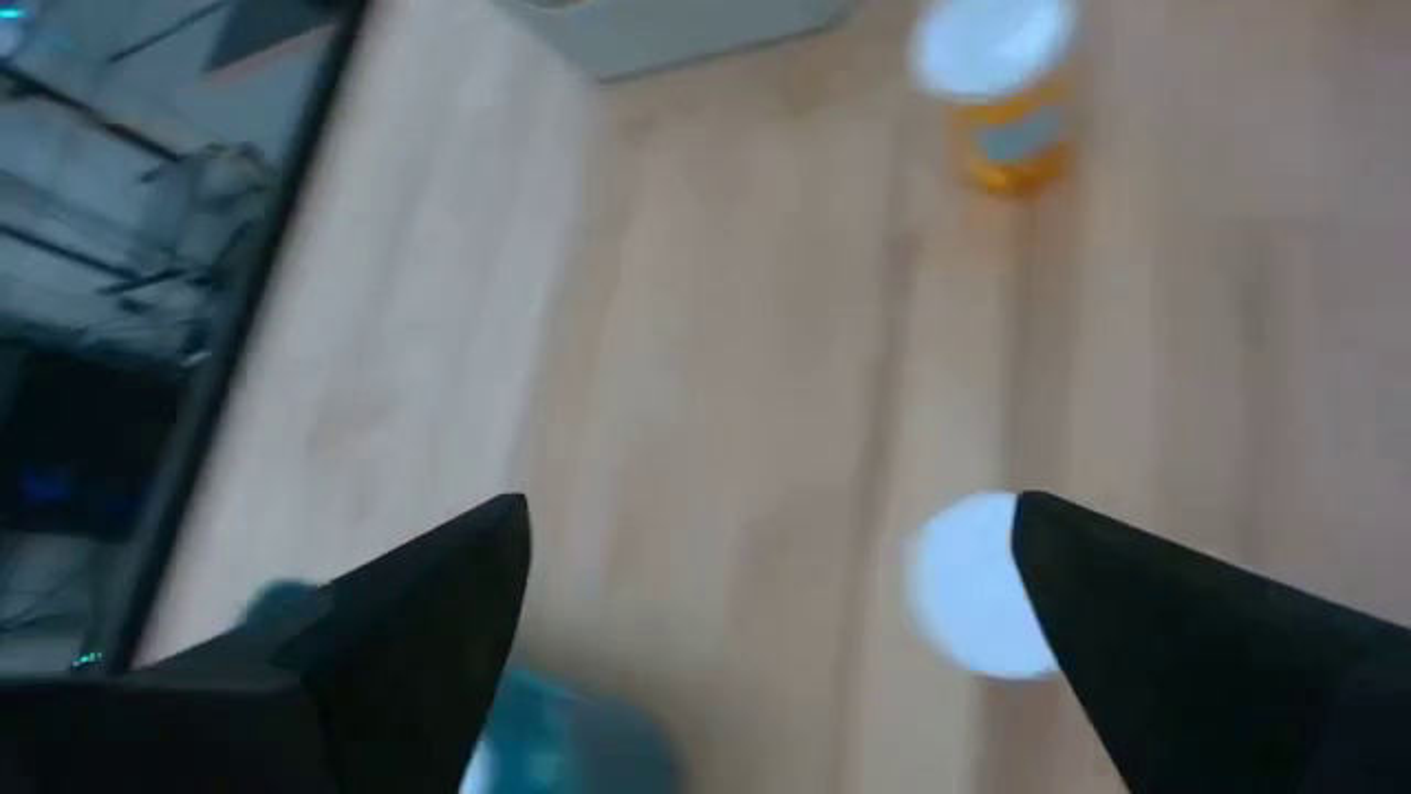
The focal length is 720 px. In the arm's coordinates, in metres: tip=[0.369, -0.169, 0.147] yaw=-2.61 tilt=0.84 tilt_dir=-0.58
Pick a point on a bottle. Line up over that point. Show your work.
Bottle: pixel (993, 45)
Where the gripper would land: (912, 593)
Gap right in the picture ≈ 0.046 m
Gap up in the picture ≈ 0.167 m
Picture right, in the arm's axes = (cos(yaw), sin(yaw)) = (cos(-2.61), sin(-2.61)) = (-0.862, -0.507)
Picture up, in the arm's axes = (-sin(yaw), cos(yaw)) = (0.507, -0.862)
Move = gap right · picture right + gap up · picture up = 0.046 · (-0.862, -0.507) + 0.167 · (0.507, -0.862) = (0.045, -0.167) m
Goal = tip + move = (0.369, -0.169) + (0.045, -0.167) = (0.414, -0.336) m
Length of the move = √(0.045² + (-0.167)²) = 0.173 m
Lined up before moving (within 0.02 m)? 0.173 ≥ 0.02, so no
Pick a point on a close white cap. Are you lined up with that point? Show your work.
Close white cap: pixel (973, 609)
Where the gripper would land: (912, 593)
Gap right in the picture ≈ 0.015 m
Gap up in the picture ≈ -0.006 m
Picture right, in the arm's axes = (cos(yaw), sin(yaw)) = (cos(-2.61), sin(-2.61)) = (-0.862, -0.507)
Picture up, in the arm's axes = (-sin(yaw), cos(yaw)) = (0.507, -0.862)
Move = gap right · picture right + gap up · picture up = 0.015 · (-0.862, -0.507) + (-0.006) · (0.507, -0.862) = (-0.016, -0.002) m
Goal = tip + move = (0.369, -0.169) + (-0.016, -0.002) = (0.353, -0.171) m
Length of the move = √((-0.016)² + (-0.002)²) = 0.016 m
Lined up (within 0.02 m)? 0.016 < 0.02, so yes
